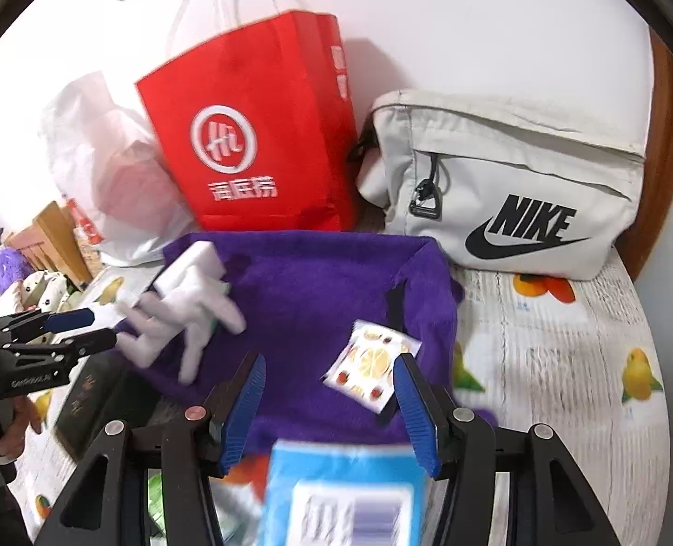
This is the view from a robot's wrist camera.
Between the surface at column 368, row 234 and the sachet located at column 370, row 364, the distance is 14.2 centimeters.
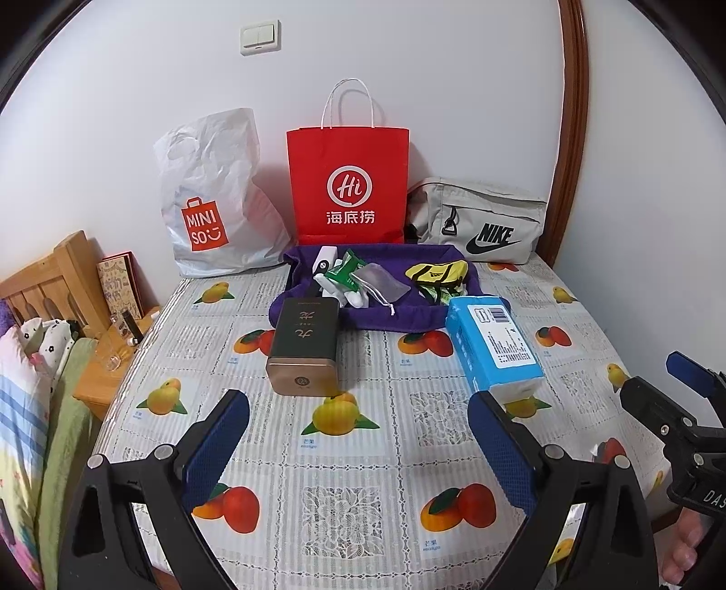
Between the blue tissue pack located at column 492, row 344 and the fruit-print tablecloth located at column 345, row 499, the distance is 25.1 centimeters.
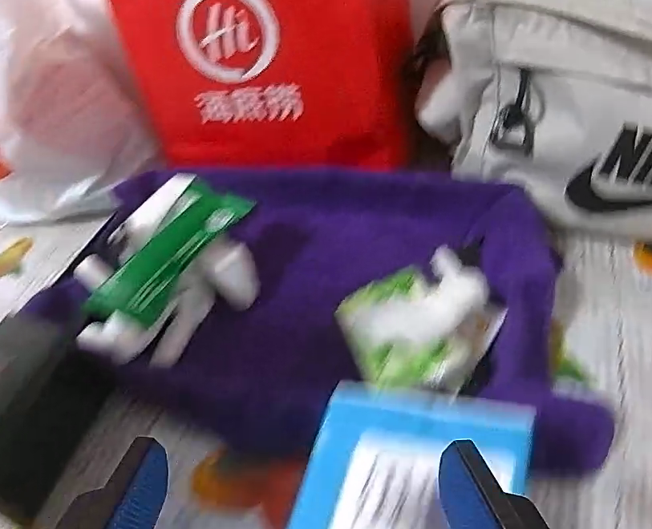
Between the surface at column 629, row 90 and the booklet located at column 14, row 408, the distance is 43.2 centimeters.
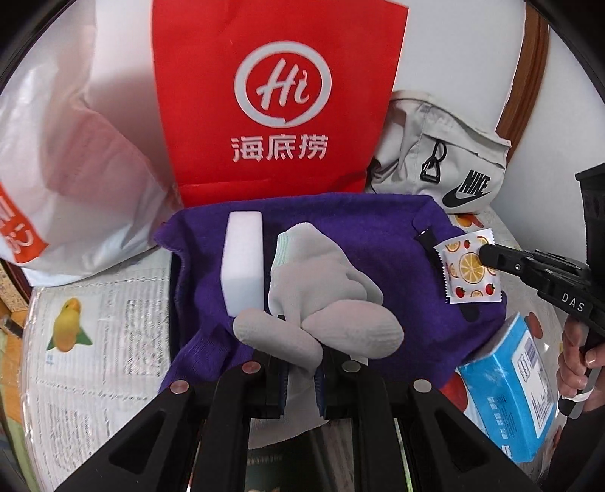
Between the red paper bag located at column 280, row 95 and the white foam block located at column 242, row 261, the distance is 14.8 centimeters.
